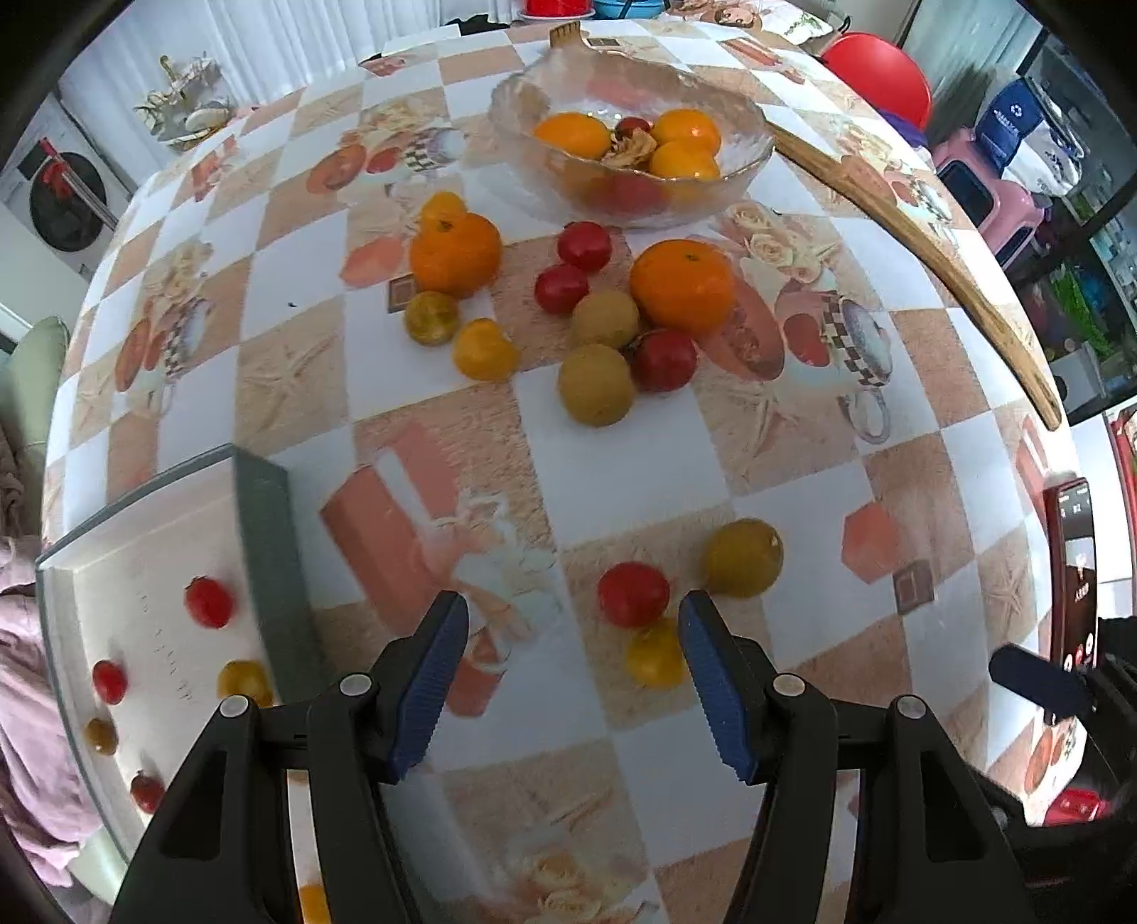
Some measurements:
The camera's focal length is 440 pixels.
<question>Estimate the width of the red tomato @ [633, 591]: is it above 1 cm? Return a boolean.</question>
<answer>True</answer>
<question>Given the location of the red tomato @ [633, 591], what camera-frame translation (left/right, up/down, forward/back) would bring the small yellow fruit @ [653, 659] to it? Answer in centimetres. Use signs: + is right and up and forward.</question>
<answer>(-0.7, +2.2, +0.1)</answer>
